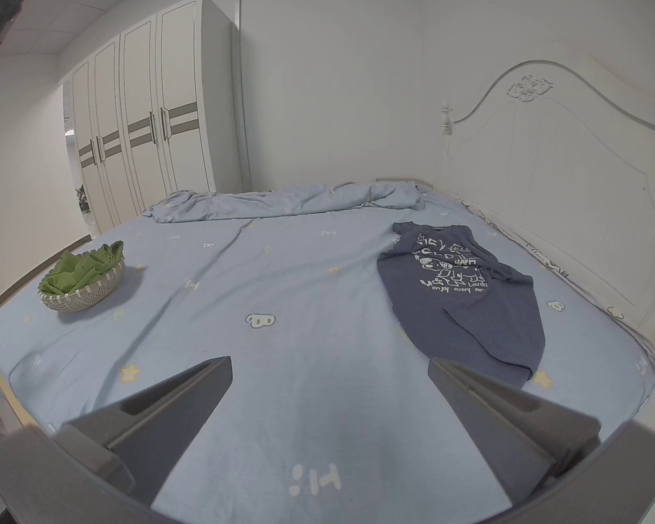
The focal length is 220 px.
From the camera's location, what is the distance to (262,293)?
1.370ft

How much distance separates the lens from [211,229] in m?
0.78

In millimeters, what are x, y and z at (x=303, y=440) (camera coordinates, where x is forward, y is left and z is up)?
(185, 25, -184)

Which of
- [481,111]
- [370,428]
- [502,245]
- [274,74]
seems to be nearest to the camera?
[370,428]

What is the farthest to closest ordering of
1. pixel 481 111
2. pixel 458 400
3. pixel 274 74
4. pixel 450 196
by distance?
pixel 274 74, pixel 450 196, pixel 481 111, pixel 458 400

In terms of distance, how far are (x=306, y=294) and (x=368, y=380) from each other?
0.679 feet

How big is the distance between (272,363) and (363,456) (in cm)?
16.2

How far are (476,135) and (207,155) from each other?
1603 millimetres

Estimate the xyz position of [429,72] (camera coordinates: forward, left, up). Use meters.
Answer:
(1.296, -0.833, 1.532)

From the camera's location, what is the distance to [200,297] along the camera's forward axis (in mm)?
403

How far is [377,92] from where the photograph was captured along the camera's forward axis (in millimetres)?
1443

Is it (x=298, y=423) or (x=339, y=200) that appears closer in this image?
(x=298, y=423)

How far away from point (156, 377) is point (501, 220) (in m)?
1.13

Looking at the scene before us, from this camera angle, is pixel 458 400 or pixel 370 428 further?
pixel 370 428

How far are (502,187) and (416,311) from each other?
765 millimetres

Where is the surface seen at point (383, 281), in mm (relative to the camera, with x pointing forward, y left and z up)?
(436, -114, -40)

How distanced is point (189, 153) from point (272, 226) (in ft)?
3.57

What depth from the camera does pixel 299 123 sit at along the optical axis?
1.59 m

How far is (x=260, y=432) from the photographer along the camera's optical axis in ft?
0.63

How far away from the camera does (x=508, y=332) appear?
10.66 inches

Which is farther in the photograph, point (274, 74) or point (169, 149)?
point (274, 74)

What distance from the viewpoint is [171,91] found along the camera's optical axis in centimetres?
102.8

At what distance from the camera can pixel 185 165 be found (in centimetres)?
129.2
